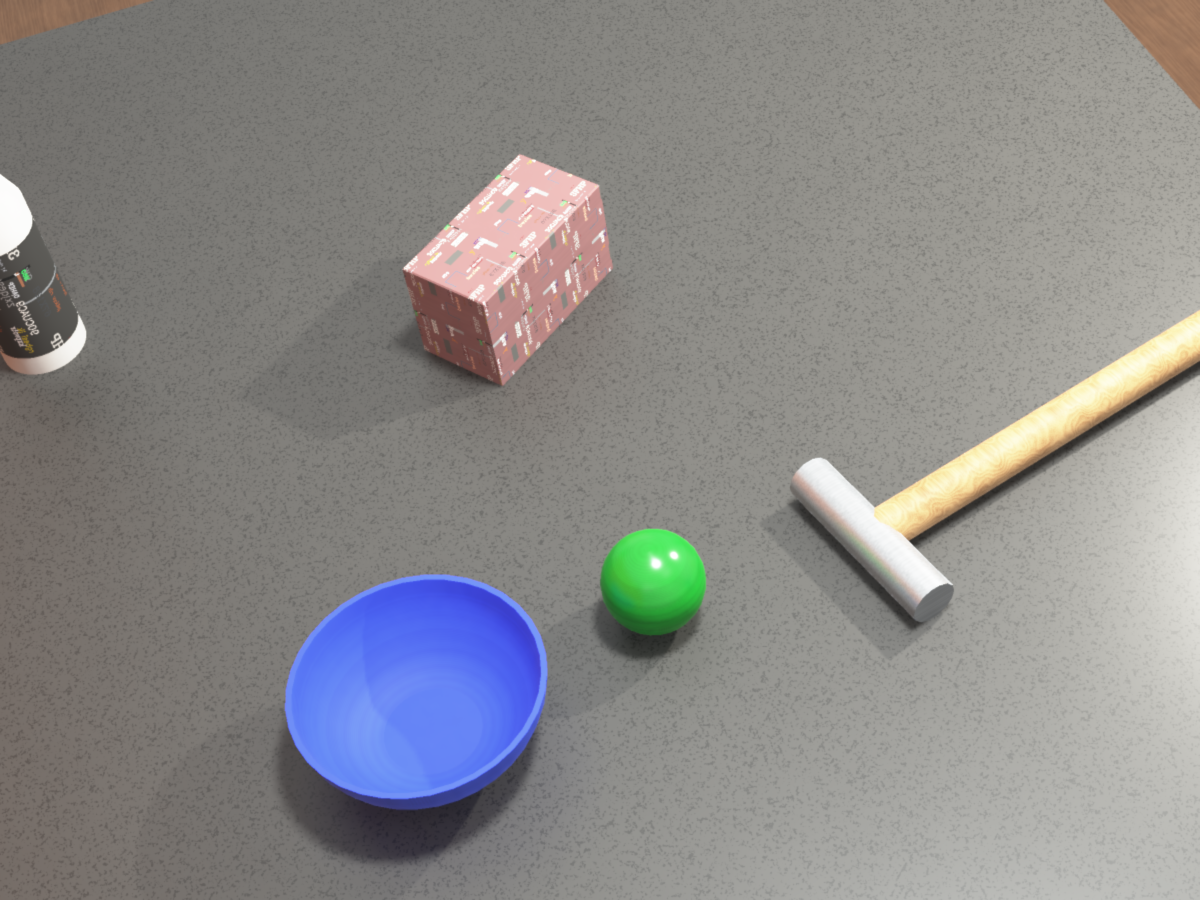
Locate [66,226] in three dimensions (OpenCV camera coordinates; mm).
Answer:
(-369, -155, 1300)

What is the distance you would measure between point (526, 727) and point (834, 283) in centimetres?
38.9

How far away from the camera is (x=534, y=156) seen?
1.29m

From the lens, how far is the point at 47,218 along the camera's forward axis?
1308 millimetres

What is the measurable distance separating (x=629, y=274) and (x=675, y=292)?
0.04 m

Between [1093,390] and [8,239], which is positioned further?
[8,239]

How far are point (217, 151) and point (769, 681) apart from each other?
600 millimetres

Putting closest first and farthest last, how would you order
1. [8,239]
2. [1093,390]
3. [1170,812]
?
[1170,812] < [1093,390] < [8,239]

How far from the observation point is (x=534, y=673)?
972 mm

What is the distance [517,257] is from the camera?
111.9 cm

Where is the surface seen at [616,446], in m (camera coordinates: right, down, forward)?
(0.010, -0.002, 1.108)

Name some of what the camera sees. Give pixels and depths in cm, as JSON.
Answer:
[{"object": "hammer", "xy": [979, 471], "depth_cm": 103.3}, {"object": "bowl", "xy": [417, 691], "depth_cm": 100.7}]

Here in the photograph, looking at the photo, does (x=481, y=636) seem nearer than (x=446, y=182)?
Yes

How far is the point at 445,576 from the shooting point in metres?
1.00

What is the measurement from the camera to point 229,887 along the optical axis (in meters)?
0.95

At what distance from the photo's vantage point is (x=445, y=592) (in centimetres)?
100.1

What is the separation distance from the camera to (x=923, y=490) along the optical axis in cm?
102.7

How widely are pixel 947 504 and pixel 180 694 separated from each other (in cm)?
43.3
